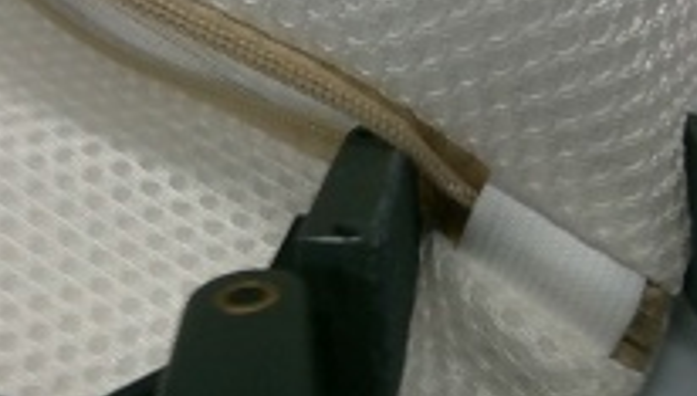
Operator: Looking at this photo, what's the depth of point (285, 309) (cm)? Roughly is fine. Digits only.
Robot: 7
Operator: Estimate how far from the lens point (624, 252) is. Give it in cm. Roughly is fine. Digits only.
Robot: 10
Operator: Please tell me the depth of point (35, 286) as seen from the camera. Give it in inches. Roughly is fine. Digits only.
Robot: 6
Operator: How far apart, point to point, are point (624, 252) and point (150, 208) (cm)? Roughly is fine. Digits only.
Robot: 9
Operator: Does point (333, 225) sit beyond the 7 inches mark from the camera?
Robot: No
